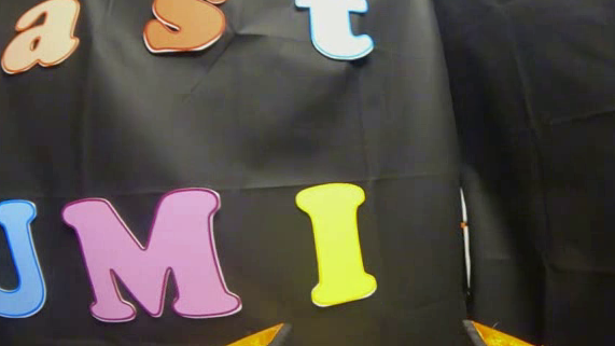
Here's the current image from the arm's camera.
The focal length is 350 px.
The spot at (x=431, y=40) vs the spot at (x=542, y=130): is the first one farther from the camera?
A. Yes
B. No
A.

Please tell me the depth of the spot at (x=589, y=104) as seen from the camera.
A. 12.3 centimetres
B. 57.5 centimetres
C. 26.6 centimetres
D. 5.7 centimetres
B.

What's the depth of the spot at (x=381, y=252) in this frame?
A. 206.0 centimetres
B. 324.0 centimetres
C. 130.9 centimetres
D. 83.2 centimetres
D.

